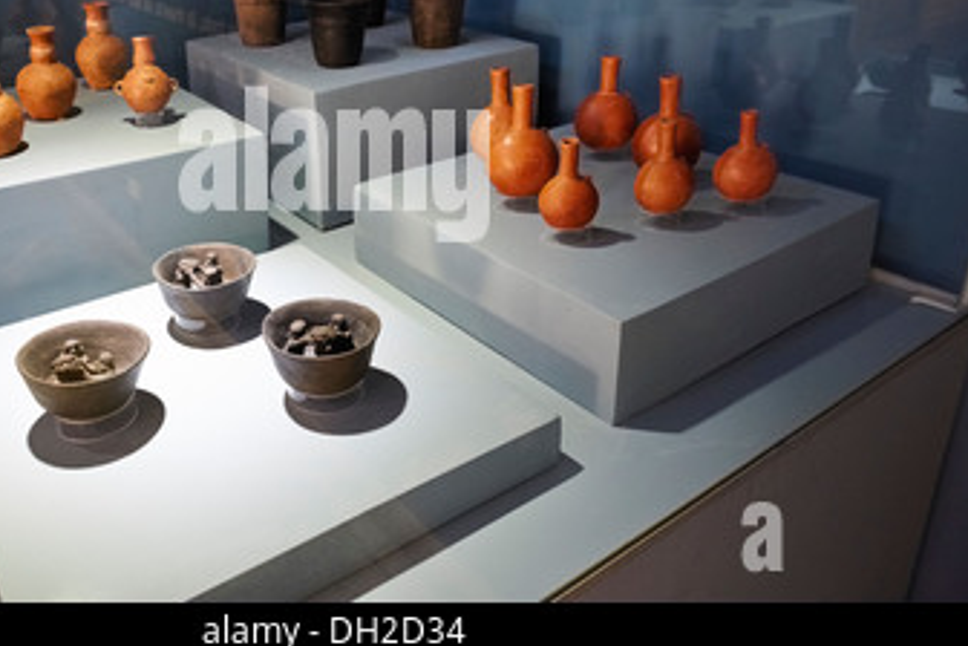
The dark ceramic bowl seen at <93, 385> from the lower white display platform seen at <240, 451>, distance in centimeters? Format: JSON
Answer:
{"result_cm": 18}
20 centimetres of clearance, enough for the orange ceramic bottle seen at <522, 151>? Format: JSON
Answer:
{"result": true}
Next: overall length of the orange ceramic bottle seen at <522, 151>. (in centimeters) Format: JSON
Answer:
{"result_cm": 16}
How wide does the dark ceramic bowl seen at <93, 385> measure in centimeters? Format: JSON
Answer:
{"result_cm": 14}
Estimate how far from the lens the lower white display platform seen at <240, 451> is. (in centimeters) Format: JSON
Answer:
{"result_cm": 137}
